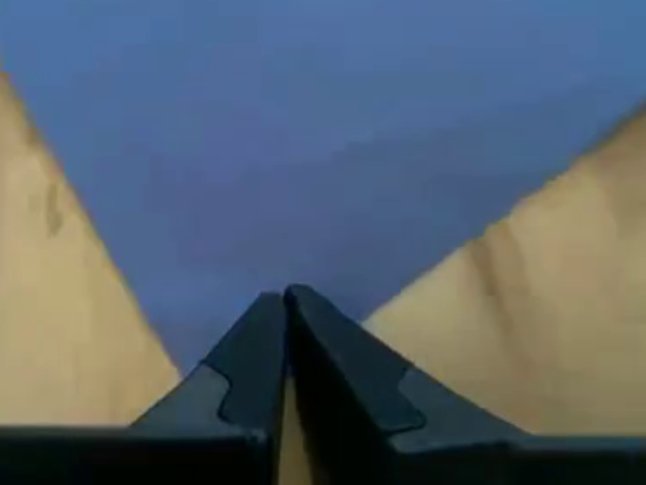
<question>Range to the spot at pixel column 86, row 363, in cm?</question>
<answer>10.7</answer>
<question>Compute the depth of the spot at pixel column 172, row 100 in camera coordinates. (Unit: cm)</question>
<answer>11.9</answer>
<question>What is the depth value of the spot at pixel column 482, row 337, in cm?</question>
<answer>9.1</answer>
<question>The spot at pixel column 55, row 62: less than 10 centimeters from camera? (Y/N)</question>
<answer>N</answer>
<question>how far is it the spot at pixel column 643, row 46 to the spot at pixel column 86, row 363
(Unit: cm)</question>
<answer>11.2</answer>
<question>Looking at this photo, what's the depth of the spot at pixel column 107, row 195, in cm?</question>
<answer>11.7</answer>
